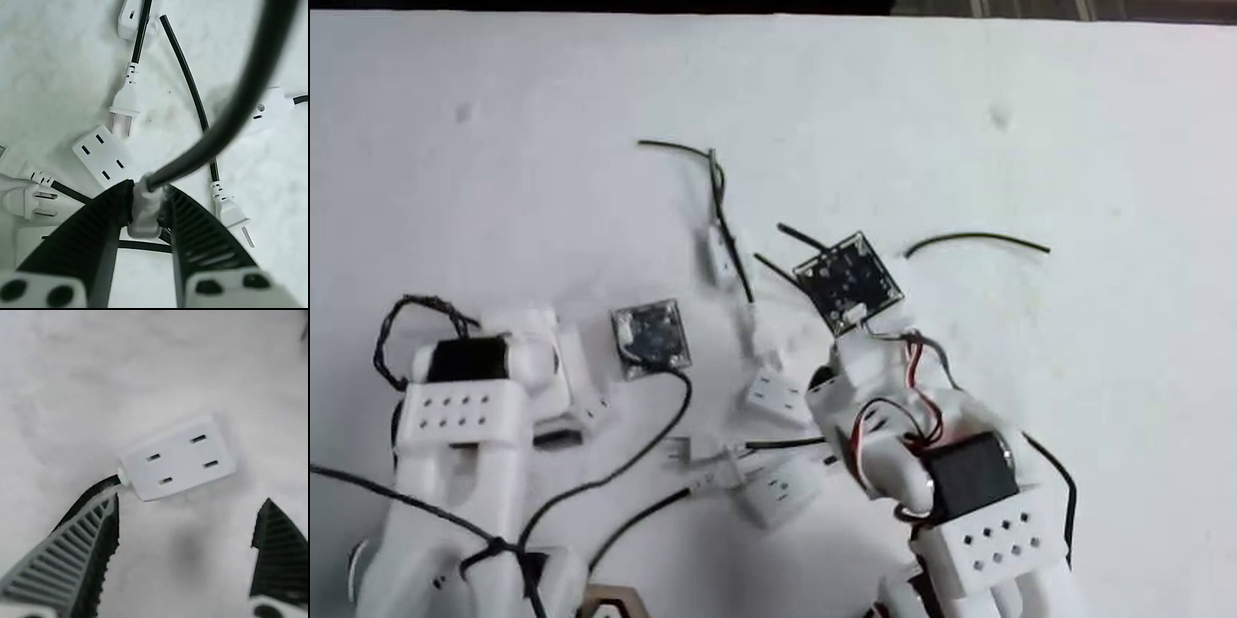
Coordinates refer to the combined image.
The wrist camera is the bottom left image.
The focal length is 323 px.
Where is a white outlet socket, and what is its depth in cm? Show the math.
Location: (178, 459)
Opposite edges: (164, 432), (184, 490)
Size in the image = √((184 − 164)² + (490 − 432)²) = 61 px
Actual size ≈ 2.7 cm
Depth = focal length × actual size / size in the image = 323 × 2.7 / 61 = 14.3 cm
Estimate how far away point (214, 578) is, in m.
0.176
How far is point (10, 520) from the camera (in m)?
0.221
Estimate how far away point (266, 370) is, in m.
0.134
